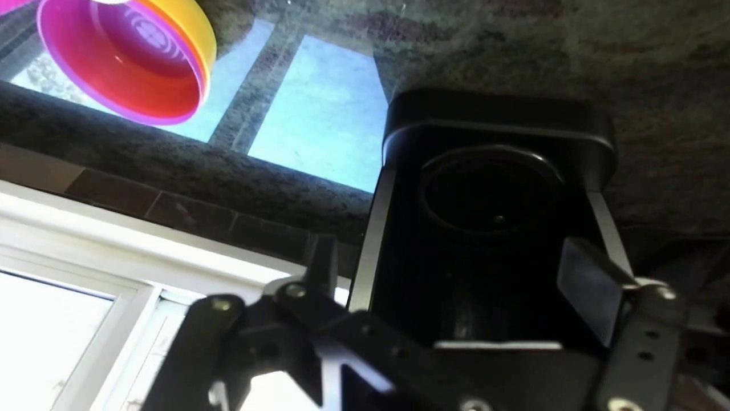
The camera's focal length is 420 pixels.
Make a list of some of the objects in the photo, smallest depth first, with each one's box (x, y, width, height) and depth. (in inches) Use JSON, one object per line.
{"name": "colorful plastic bowl", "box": [38, 0, 172, 125], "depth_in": 14.4}
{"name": "black coffee machine", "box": [348, 90, 283, 262], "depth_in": 16.0}
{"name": "white window", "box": [0, 181, 317, 230], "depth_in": 20.0}

